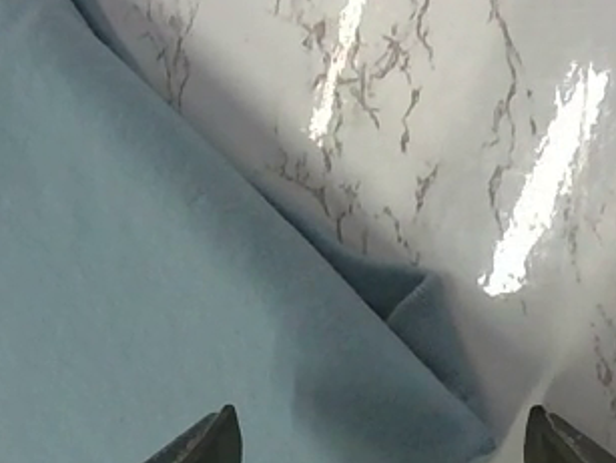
<question>Estimate how far pixel (384, 261) lies from pixel (410, 279) in the physical scene. Report lengths in centimeters. Tell me briefly.</question>
<answer>My estimate is 0.8 cm.</answer>
<question>what's the real distance pixel (113, 153) to pixel (31, 307)
Report lengths in centimeters. Tell me briefly.</question>
<answer>The distance is about 6.0 cm.</answer>
<question>What distance is pixel (410, 279) from the camera at, in centimeters? Tell me briefly.</question>
<answer>That's 15.9 cm.</answer>
<question>Tell me the distance from the viewpoint to pixel (612, 275). Report lengths in centimeters. Tell me briefly.</question>
<answer>It's roughly 13.2 cm from the lens.</answer>
<question>What is the distance between the camera and pixel (31, 307), in centimeters? Tell me briefly.</question>
<answer>Somewhere near 22.0 cm.</answer>
<question>Of pixel (374, 47) and pixel (113, 153), which is a longer way from the camera? Tell me briefly.</question>
<answer>Looks like pixel (113, 153).</answer>
<question>Distance of pixel (384, 261) from the lens, in centimeters? Tell me briefly.</question>
<answer>Roughly 16.5 cm.</answer>
